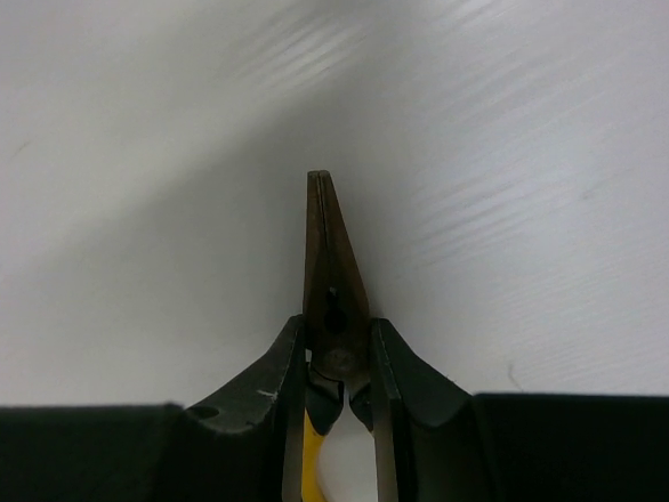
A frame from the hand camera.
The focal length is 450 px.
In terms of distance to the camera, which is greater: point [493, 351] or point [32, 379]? Point [32, 379] is the farther one.
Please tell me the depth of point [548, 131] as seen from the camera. Depth: 119 millimetres.
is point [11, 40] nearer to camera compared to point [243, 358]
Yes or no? Yes
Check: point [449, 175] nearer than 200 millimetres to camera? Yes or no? Yes
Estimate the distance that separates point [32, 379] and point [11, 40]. ~125 millimetres
